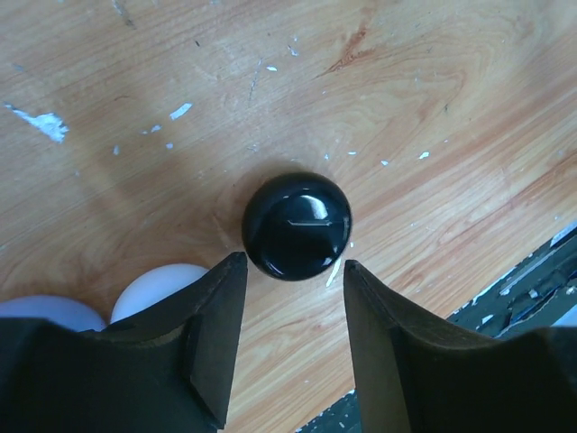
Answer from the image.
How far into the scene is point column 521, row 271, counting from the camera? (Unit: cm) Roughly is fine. Around 28 cm.
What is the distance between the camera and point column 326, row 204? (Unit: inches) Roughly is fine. Around 6 in.
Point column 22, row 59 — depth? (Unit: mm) Around 102 mm.
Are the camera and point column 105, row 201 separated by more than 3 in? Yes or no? Yes.
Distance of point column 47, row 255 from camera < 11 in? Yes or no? Yes.
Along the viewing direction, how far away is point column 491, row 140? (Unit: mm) Around 206 mm.
